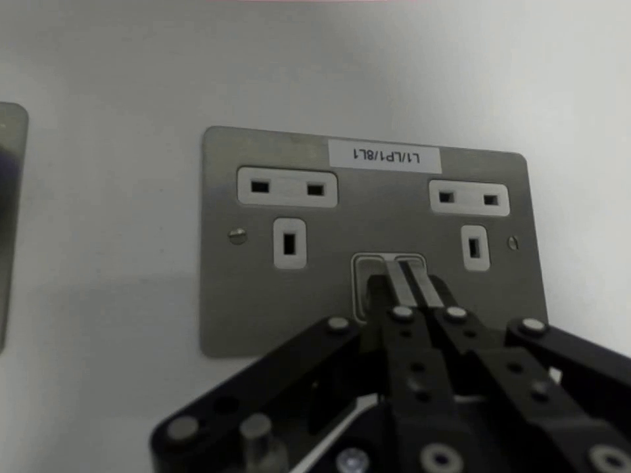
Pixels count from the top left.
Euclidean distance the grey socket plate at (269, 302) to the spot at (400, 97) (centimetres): 10.7
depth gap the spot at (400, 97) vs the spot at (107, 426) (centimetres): 5.6
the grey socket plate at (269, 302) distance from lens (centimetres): 16.3
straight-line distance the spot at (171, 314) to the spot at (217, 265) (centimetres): 2.3
